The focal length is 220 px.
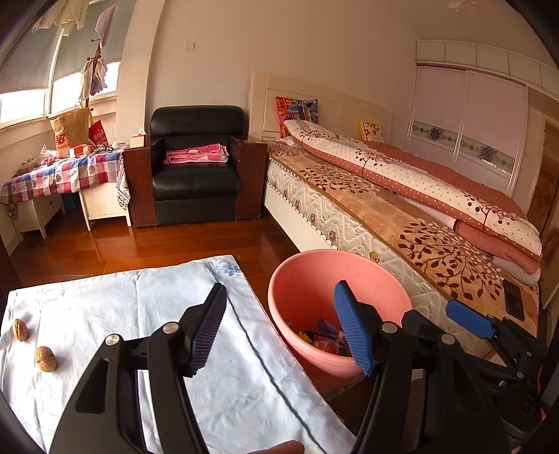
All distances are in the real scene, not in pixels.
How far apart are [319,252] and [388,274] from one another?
0.430 ft

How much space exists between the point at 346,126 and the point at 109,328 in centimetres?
235.3

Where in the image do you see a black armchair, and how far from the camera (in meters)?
(196,168), 1.256 meters

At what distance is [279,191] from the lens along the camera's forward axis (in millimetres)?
1258

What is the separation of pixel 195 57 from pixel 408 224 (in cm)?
199.5

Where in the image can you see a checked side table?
(63, 175)

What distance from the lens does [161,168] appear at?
1186mm

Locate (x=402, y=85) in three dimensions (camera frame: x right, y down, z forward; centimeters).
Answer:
(167.1, -198.3, 208.7)

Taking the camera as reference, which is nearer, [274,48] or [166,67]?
[166,67]

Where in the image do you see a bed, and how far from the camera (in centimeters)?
(384, 196), 78.1 centimeters

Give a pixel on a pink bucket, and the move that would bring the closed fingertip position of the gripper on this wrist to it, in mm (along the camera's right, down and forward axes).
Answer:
(314,257), offset (61, 12, 244)

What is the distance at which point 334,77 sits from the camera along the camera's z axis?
70.23 inches

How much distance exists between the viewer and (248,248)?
4.054 ft

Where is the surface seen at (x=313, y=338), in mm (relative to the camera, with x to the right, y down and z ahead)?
(70, 228, 410)

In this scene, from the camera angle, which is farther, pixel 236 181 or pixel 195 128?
pixel 195 128

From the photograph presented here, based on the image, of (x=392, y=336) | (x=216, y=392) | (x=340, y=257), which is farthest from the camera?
(x=340, y=257)

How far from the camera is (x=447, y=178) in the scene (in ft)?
3.597

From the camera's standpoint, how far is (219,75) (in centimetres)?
147.2

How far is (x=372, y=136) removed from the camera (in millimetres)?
2047

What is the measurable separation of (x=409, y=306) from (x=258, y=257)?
0.962m

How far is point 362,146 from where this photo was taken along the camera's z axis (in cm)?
168.1
